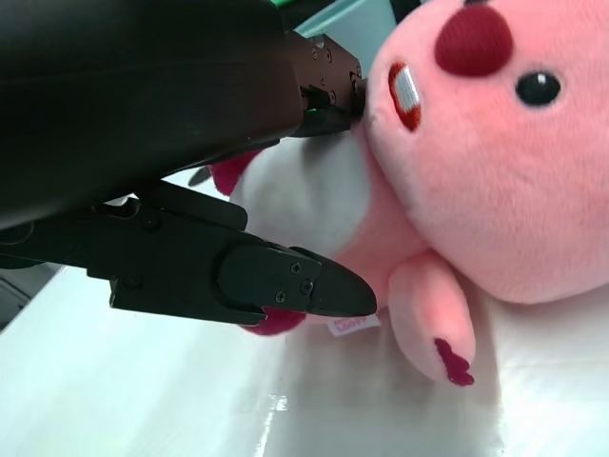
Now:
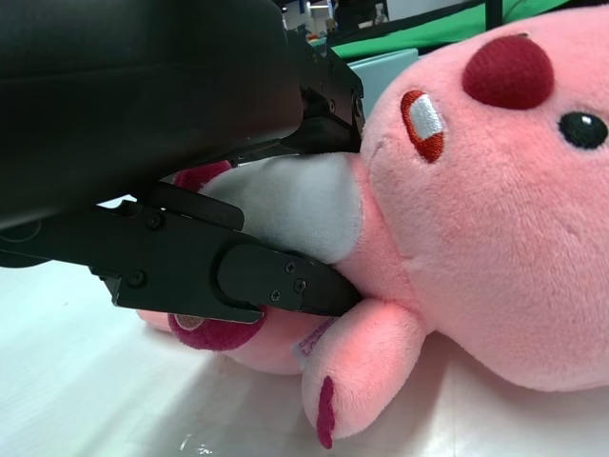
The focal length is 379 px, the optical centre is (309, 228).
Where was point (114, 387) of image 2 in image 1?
[203, 372]
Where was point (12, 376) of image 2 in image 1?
[118, 381]
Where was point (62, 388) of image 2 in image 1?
[161, 383]
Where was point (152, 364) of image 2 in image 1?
[227, 346]
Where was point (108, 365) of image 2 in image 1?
[190, 355]
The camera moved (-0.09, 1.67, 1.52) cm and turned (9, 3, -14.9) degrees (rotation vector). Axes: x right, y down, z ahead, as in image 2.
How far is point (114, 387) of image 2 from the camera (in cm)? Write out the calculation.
Same point in image 1: (203, 372)
Lens distortion: small
Without the rotation = (203, 372) rotated by (-9, -3, 14.9) degrees = (128, 409)
Disparity in y = 409 - 387 = 22 px
Pixels from centre = 409 - 228 = 181 px
Depth = (focal length · move down - pixels from centre · move ahead) / disparity = (379 · 1.67 - 181 · 1.52) / 22 = (632.93 - 275.12) / 22 = 357.81 / 22 = 16.3 cm
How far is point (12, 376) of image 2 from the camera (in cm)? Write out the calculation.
Same point in image 1: (118, 381)
Lens distortion: small
Without the rotation = (118, 381) rotated by (-9, -3, 14.9) degrees = (33, 396)
Disparity in x = 33 - 12 = 21 px
Pixels from centre = 33 - 309 = -276 px
Depth = (focal length · move right - pixels from centre · move ahead) / disparity = (379 · (-0.09) - (-276) · 1.52) / 21 = (-34.11 - (-419.52)) / 21 = 385.41 / 21 = 18.4 cm
